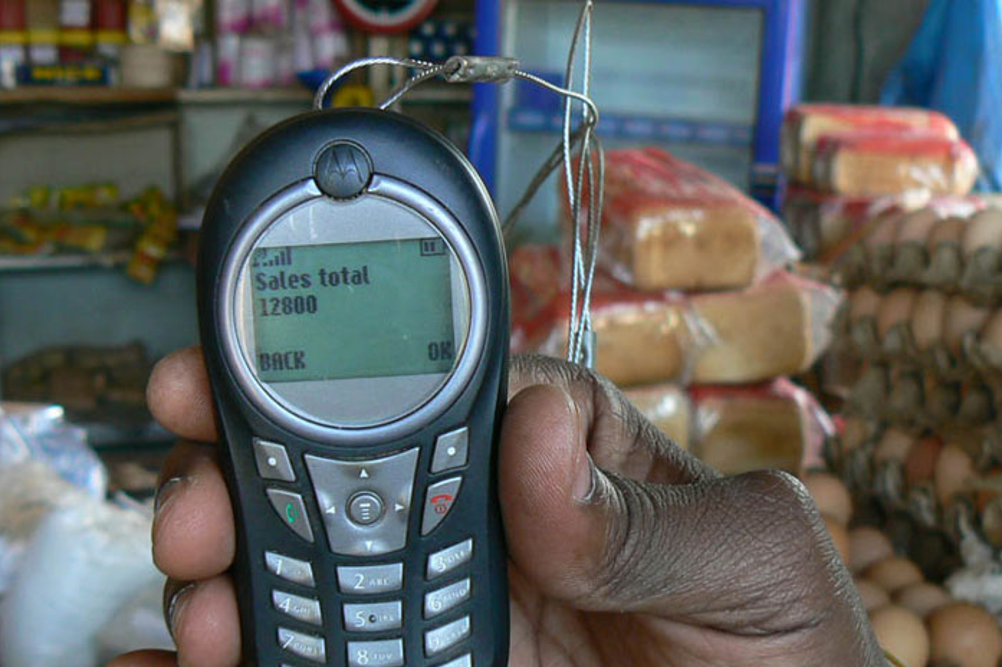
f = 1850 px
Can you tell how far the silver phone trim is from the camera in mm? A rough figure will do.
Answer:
292
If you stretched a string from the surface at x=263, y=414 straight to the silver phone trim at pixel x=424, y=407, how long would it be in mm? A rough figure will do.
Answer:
25
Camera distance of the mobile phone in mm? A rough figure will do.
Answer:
292
